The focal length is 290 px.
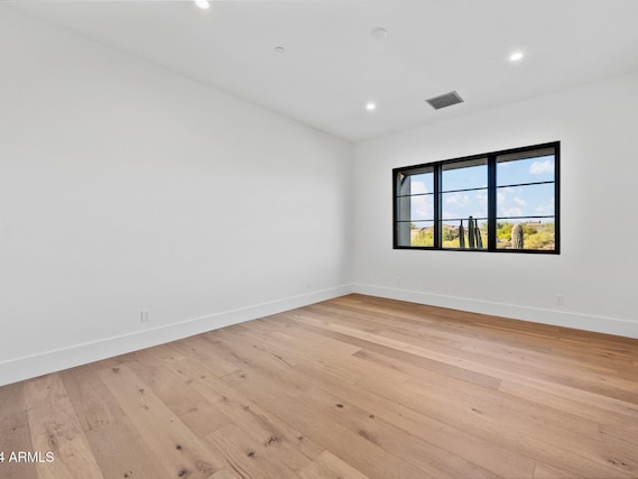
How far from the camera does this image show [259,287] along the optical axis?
13.2ft

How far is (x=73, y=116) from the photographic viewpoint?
8.62 ft

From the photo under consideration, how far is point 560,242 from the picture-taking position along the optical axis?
3419 millimetres

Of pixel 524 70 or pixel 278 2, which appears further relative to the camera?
pixel 524 70

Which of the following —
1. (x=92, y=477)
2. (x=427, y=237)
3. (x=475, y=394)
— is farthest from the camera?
(x=427, y=237)

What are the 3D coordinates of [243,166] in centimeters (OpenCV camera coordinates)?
(-96, -94, 386)

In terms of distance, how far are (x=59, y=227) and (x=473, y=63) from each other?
13.4 feet

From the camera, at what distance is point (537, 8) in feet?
7.10

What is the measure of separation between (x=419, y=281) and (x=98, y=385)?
4095 mm

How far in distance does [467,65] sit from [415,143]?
70.8 inches

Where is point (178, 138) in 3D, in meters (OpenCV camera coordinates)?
(-1.51, -1.10, 3.27)

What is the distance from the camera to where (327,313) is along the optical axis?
4.14 meters

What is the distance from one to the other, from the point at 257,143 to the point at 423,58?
88.1 inches

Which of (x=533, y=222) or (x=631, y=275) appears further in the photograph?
(x=533, y=222)

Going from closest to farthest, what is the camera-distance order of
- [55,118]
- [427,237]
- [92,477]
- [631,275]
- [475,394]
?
1. [92,477]
2. [475,394]
3. [55,118]
4. [631,275]
5. [427,237]

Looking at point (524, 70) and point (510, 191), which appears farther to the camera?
point (510, 191)

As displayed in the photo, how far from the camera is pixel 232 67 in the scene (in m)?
3.10

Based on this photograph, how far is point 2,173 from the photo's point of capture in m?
2.34

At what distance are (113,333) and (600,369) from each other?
4.25 m

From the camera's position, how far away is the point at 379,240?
17.1ft

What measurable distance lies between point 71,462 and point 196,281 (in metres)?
1.99

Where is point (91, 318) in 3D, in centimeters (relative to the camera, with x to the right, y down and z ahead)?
(-201, 70, 271)

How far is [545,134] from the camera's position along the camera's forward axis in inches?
138
